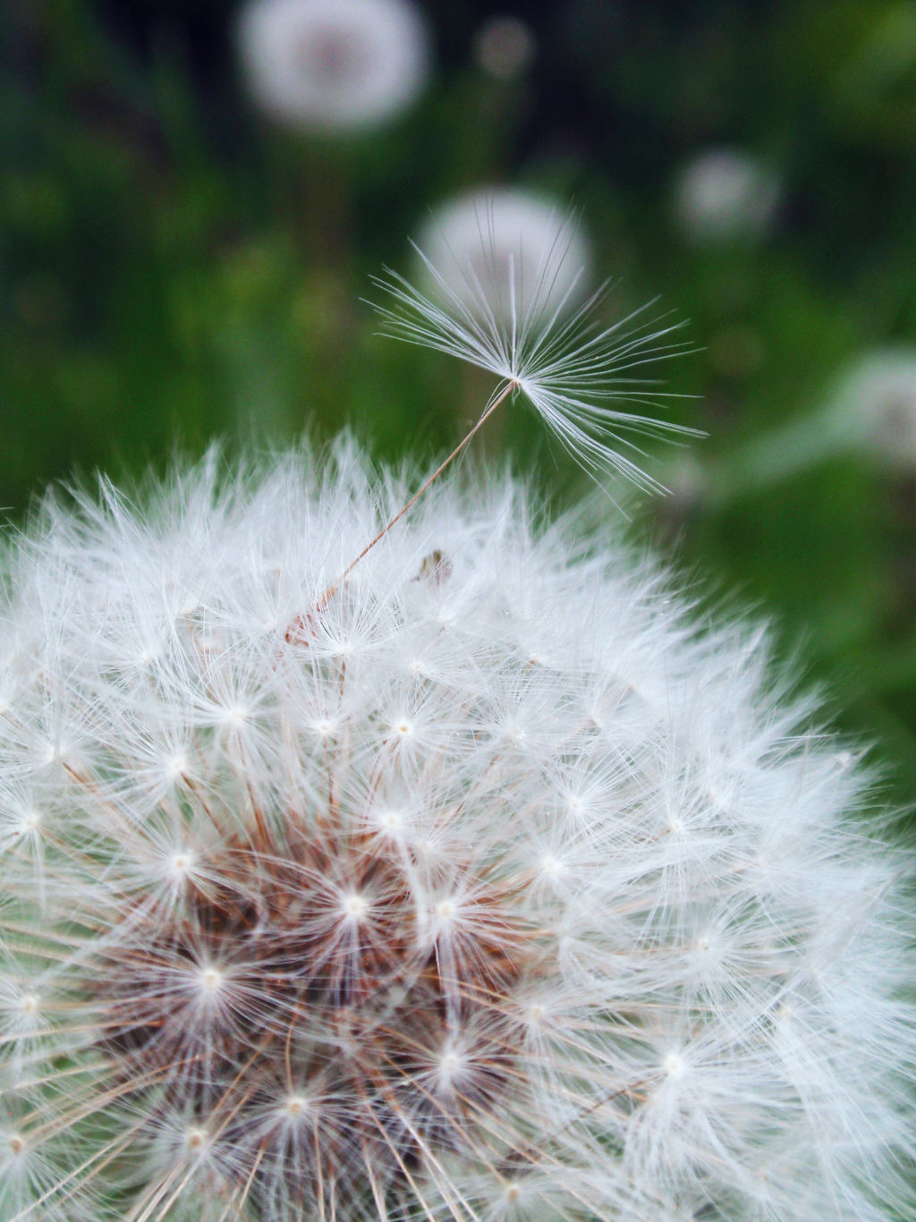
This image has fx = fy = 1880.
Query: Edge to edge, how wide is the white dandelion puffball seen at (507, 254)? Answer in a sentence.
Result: Width-wise, the white dandelion puffball seen at (507, 254) comes in at 0.036 meters.
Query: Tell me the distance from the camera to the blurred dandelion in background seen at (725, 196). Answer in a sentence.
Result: In camera coordinates, the blurred dandelion in background seen at (725, 196) has a depth of 0.583 meters.
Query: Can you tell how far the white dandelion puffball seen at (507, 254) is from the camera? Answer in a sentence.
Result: In camera coordinates, the white dandelion puffball seen at (507, 254) has a depth of 0.525 meters.
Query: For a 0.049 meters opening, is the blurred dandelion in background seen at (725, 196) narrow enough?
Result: yes
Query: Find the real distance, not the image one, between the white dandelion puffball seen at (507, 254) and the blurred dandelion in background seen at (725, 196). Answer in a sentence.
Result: The direct distance between the white dandelion puffball seen at (507, 254) and the blurred dandelion in background seen at (725, 196) works out to 0.095 meters.
